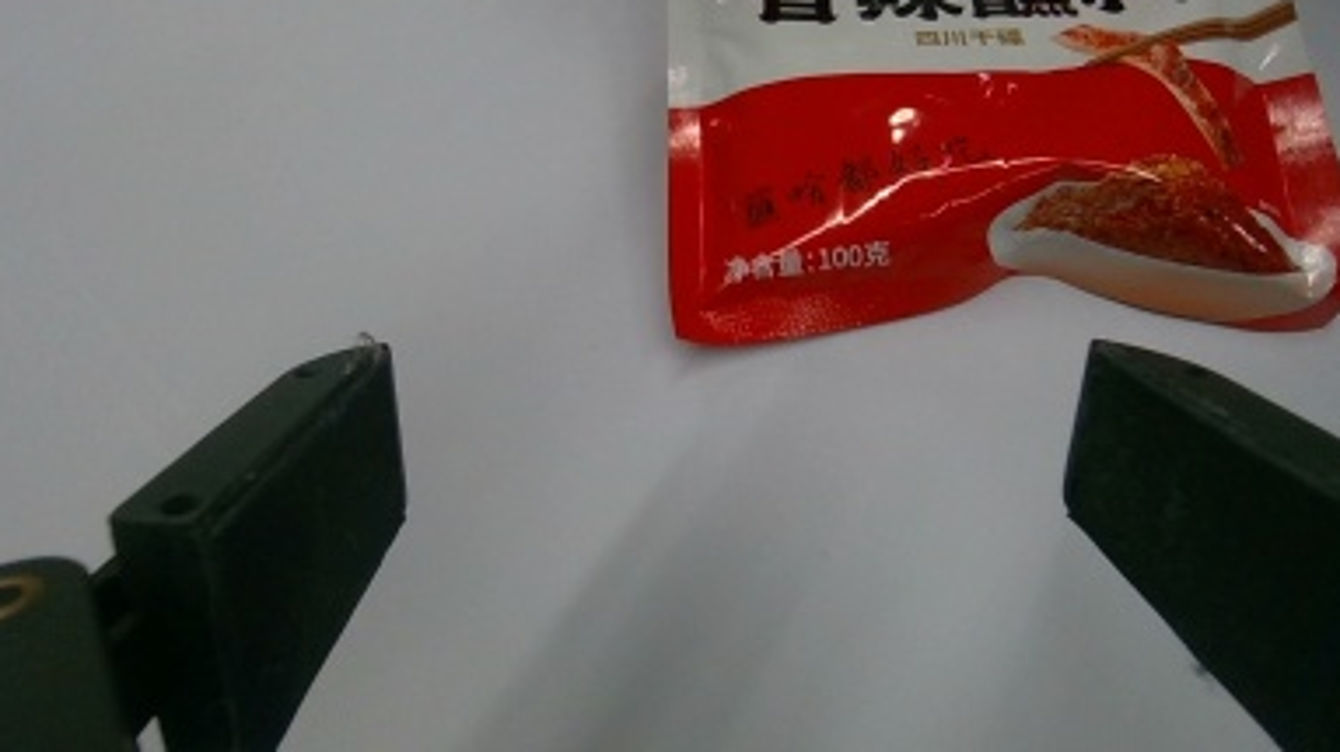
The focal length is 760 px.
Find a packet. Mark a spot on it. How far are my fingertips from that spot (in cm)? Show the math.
Where the fingertips would meet: pixel (716, 382), depth ≈ 11.4 cm
Packet: pixel (991, 124), depth ≈ 18.0 cm
Forward = object depth - fingertip depth = 18.0 - 11.4 = 6.6 cm
Right of the fingertips ≈ 7.1 cm
Down from the fingertips ≈ -5.7 cm
Distance = √(forward² + right² + down²) = √(6.6² + 7.1² + (-5.7)²) = 11.2 cm
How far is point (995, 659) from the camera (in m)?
0.135
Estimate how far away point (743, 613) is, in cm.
14.3
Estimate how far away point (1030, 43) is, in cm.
18.7
